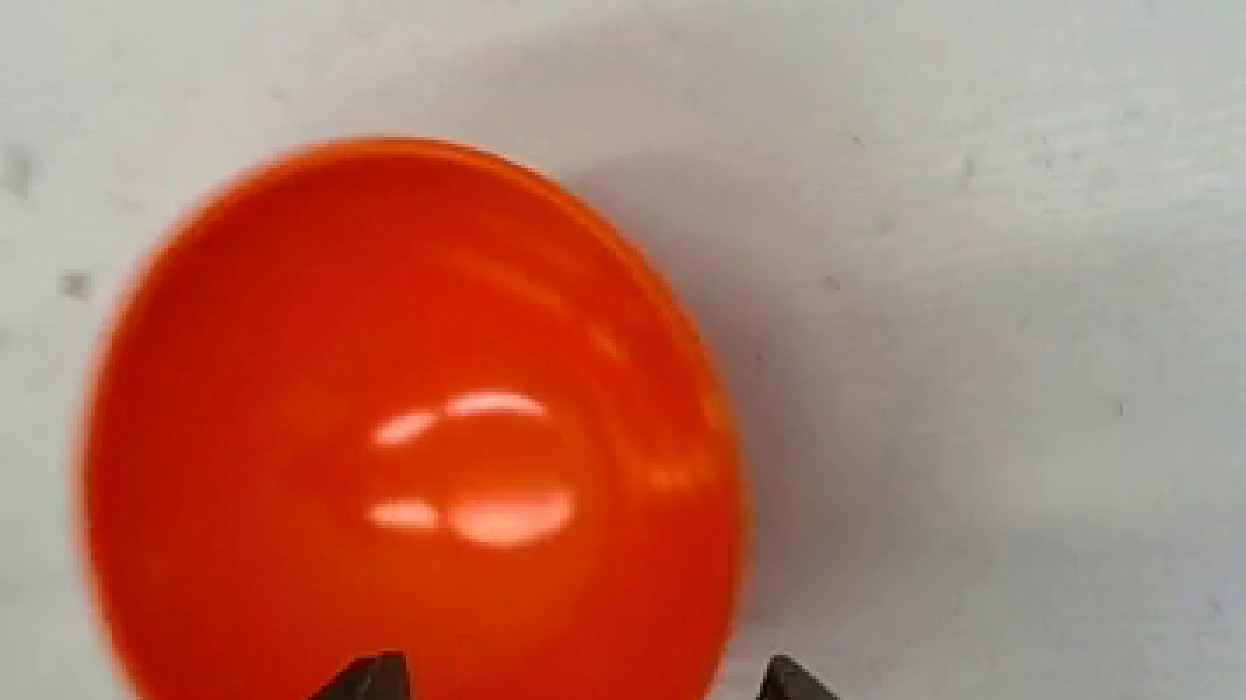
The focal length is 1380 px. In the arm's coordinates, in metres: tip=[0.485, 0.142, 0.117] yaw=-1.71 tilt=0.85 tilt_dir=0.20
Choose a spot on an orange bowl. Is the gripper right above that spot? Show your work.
Orange bowl: at (407, 411)
Going straight down, the gripper lands at: (705, 590)
Error right in the image ≈ -0.058 m
Error up in the image ≈ 0.024 m
Image right, in the arm's axes = (cos(yaw), sin(yaw)) = (cos(-1.71), sin(-1.71)) = (-0.139, -0.990)
Image up, in the arm's axes = (-sin(yaw), cos(yaw)) = (0.990, -0.139)
Move = error right × image right + error up × image up = -0.058 × (-0.139, -0.990) + 0.024 × (0.990, -0.139) = (0.032, 0.054) m
New position = tip + move = (0.485, 0.142) + (0.032, 0.054) = (0.517, 0.196) m
Length of the move = √(0.032² + 0.054²) = 0.063 m
Lined up (within 0.02 m)? 0.063 ≥ 0.02, so no
